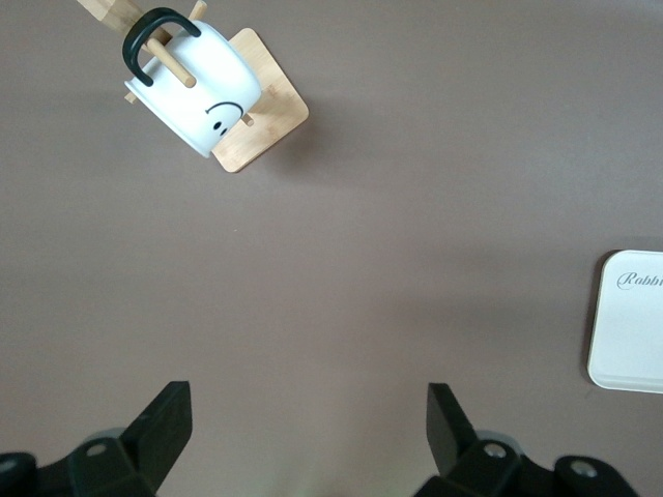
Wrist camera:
How far ahead of the fingertips, in the direction they point, is the white mug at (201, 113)? Round it.
0.19 metres
Distance and direction, both horizontal and vertical, from the gripper's aim to the black handle? Round it.
Left: 0.12 metres, then up: 0.23 metres
Where do I need to move, side to side and up and down, to be pointing at the white mug? Round it.
Left: 0.10 metres, then up: 0.16 metres
Would the gripper still be short of the black handle after advancing 0.3 metres in the direction it points?
Nope
